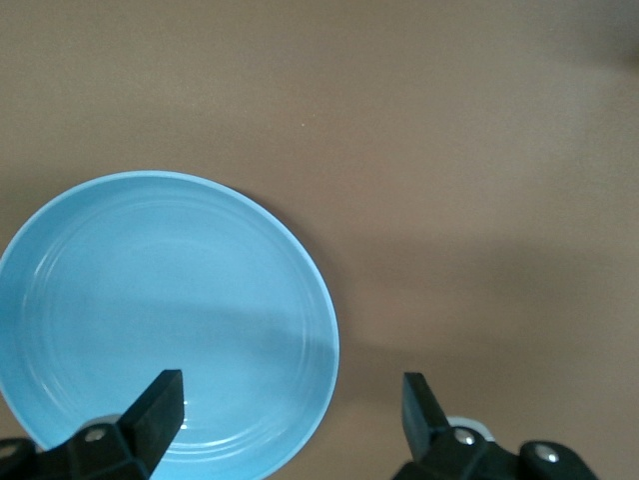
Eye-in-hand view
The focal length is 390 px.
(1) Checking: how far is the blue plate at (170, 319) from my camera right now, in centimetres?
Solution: 23.6 centimetres
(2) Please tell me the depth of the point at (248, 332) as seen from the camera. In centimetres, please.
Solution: 23.6 centimetres
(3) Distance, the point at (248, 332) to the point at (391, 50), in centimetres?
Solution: 18.3 centimetres
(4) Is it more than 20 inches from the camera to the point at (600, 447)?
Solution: no
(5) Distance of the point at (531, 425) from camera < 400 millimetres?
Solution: yes
